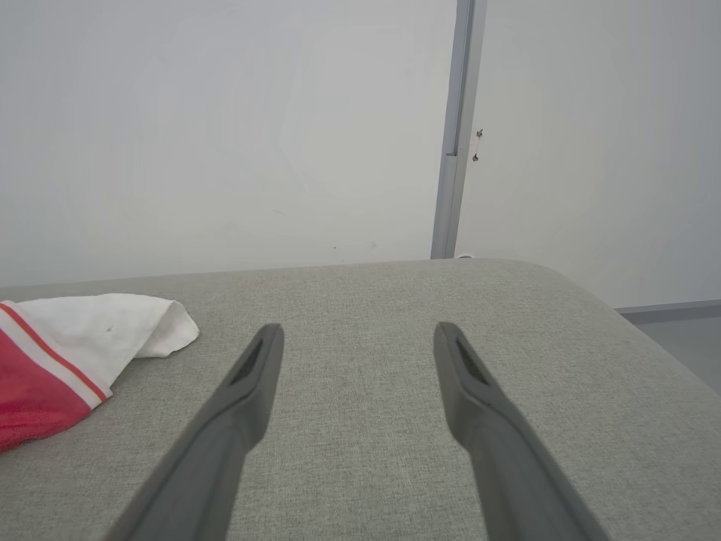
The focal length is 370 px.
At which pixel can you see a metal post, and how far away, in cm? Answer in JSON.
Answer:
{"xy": [459, 128], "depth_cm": 58.1}

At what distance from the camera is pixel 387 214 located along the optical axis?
1.981ft

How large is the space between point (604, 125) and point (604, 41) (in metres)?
0.13

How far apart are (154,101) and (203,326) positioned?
33.7cm

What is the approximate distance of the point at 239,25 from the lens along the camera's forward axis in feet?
1.47

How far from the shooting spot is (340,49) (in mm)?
483

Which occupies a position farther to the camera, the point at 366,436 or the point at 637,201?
the point at 637,201

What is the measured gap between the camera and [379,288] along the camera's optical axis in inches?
15.28

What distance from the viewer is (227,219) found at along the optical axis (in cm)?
55.9

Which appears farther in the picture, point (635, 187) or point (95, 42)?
point (635, 187)

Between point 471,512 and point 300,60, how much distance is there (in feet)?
1.67

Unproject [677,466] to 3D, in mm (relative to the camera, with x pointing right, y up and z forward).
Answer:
(186, -115, 216)

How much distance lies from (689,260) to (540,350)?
0.75m

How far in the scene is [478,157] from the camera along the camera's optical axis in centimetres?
62.8

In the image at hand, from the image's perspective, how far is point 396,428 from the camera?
231 mm

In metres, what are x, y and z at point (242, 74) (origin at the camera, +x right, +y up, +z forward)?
(-0.153, 0.254, 0.474)

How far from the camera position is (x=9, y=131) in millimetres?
449

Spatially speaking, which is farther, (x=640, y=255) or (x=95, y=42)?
(x=640, y=255)
